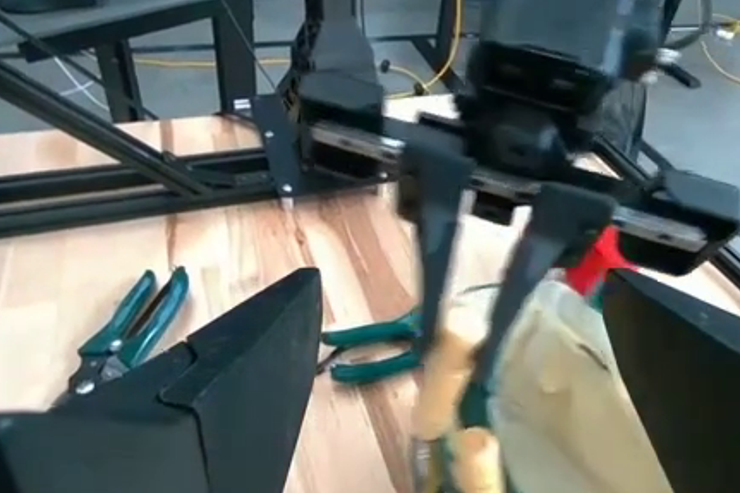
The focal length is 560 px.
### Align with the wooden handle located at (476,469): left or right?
right

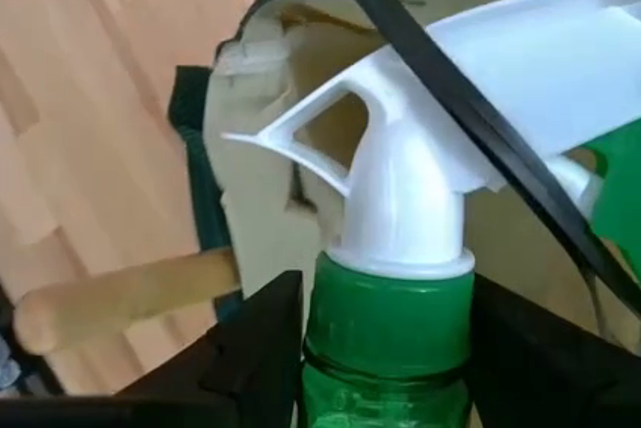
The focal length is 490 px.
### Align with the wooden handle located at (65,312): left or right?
left

